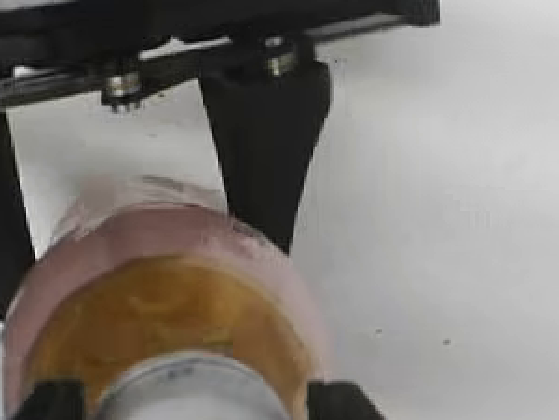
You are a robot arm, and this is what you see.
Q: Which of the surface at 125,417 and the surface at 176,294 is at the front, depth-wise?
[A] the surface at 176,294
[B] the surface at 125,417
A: B
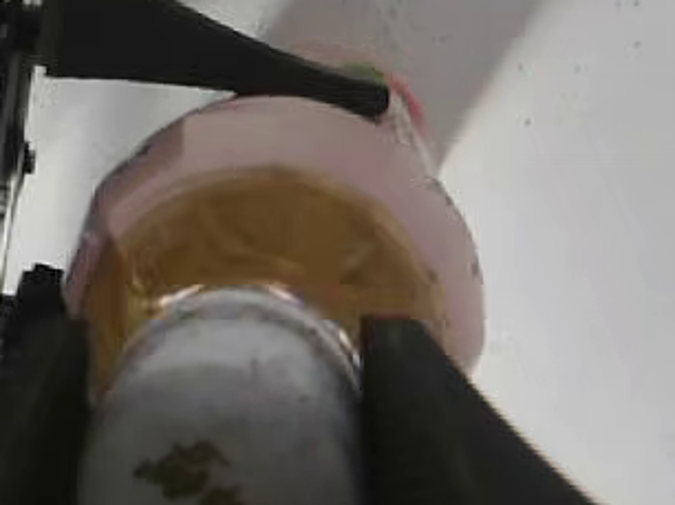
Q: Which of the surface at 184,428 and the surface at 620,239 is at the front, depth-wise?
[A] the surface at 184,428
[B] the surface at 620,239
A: A
